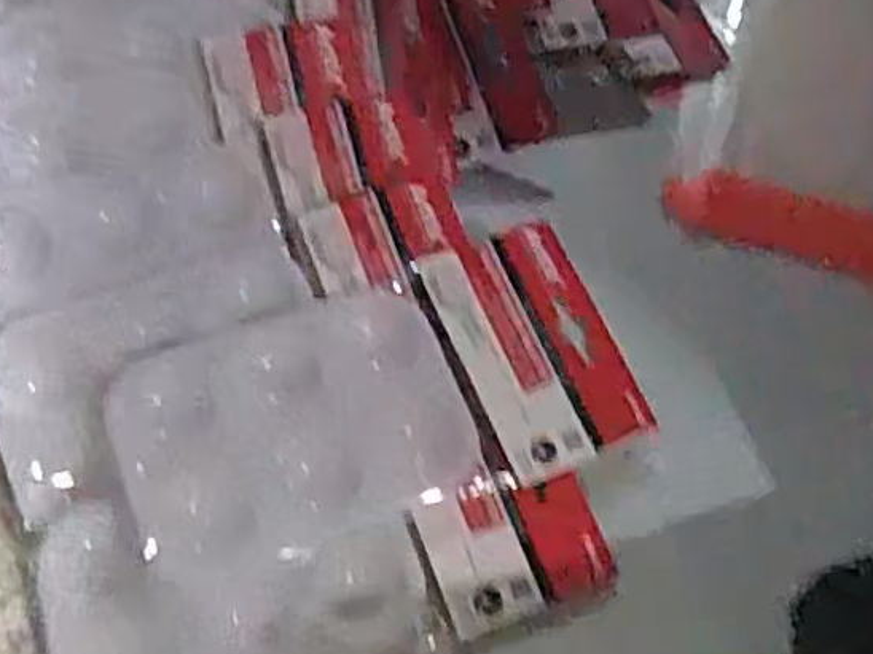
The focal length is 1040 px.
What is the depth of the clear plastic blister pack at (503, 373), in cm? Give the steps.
Edge pixels: (318, 211), (481, 532)
Physical span ≈ 13.7 cm
Apparent span = √((481 - 318)² + (532 - 211)²) = 360 px
Depth = focal length · physical span / apparent span = 1040 · 13.7 / 360 = 39.6 cm
